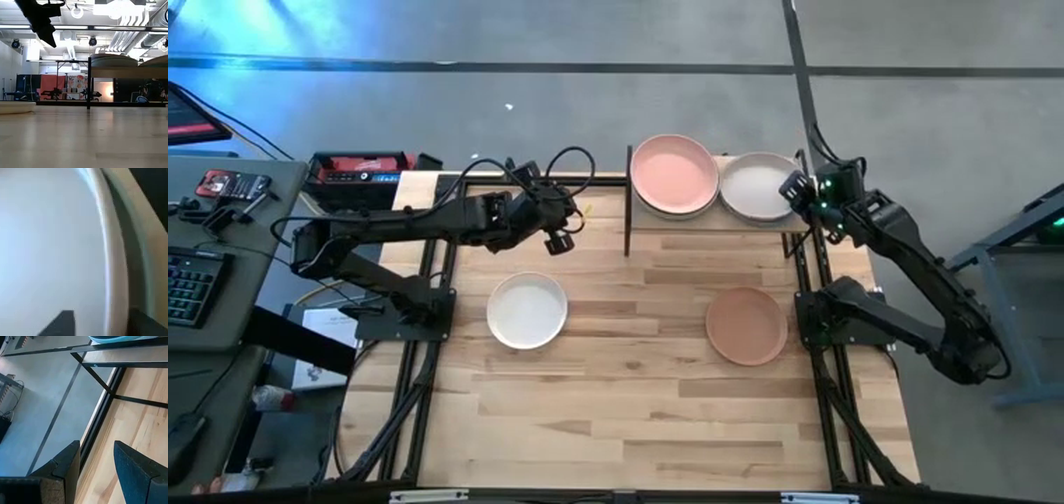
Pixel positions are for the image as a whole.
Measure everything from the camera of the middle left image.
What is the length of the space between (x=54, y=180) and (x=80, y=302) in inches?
2.27

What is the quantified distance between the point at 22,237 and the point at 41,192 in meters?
0.024

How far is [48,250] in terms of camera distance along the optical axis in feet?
0.480

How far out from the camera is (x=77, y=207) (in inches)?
5.36

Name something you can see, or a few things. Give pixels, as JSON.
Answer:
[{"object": "grey-green plate", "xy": [137, 288]}]

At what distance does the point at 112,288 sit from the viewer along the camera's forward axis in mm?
94

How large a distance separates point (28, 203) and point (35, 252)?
2.6 centimetres

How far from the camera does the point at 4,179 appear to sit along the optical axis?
0.172 metres

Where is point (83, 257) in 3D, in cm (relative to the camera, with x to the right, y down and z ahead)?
(0.0, 0.2, 13.0)

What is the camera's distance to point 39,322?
0.468 ft

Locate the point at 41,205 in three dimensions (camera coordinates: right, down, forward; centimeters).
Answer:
(-2.0, -2.2, 15.3)

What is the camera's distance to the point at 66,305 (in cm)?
13.3

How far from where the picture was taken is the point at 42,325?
0.462 ft

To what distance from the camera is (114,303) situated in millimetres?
92
